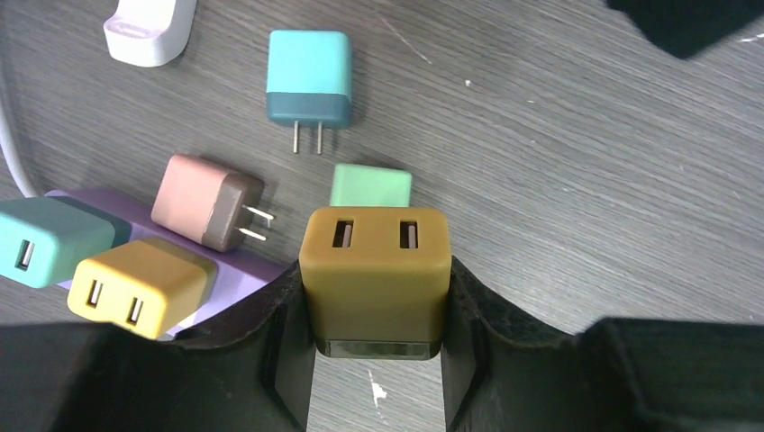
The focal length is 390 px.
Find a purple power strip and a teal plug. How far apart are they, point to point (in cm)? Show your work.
Purple power strip: pixel (248, 272), depth ~ 20.3 cm
Teal plug: pixel (309, 99), depth ~ 19.3 cm
Offset in the image plane ~ 9.3 cm
Depth offset = 20.3 - 19.3 = 1.0 cm
Total distance = sqrt(offset in the image plane**2 + depth offset**2) = sqrt(9.3**2 + 1.0**2) = 9.4 cm
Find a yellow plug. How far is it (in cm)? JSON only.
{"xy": [141, 285], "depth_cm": 15.5}
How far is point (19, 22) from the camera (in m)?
0.222
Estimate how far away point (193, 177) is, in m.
0.199
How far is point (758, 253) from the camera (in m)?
0.219
